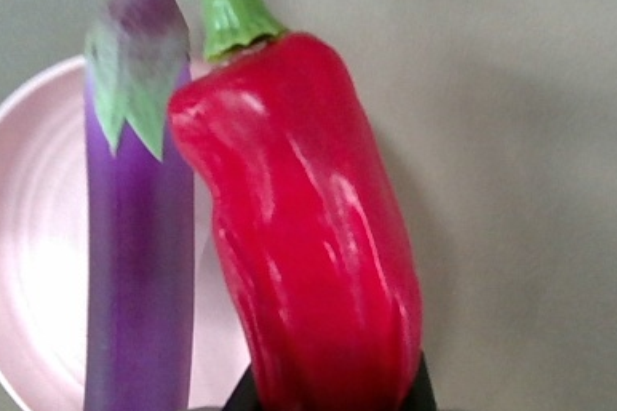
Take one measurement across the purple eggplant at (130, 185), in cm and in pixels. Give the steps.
Actual span ≈ 3.4 cm
Endpoints: (88, 185), (191, 185)
Span in pixels = 191 - 88 = 103 px
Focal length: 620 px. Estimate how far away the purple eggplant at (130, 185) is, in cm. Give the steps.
Depth = focal length · actual span / span in pixels = 620 · 3.4 / 103 = 20.5 cm
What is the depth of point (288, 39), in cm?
12.3
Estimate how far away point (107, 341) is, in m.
0.227
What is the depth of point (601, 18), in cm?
23.1
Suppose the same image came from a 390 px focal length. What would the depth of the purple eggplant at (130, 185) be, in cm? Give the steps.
Depth = focal length · actual span / span in pixels = 390 · 3.4 / 103 = 12.9 cm
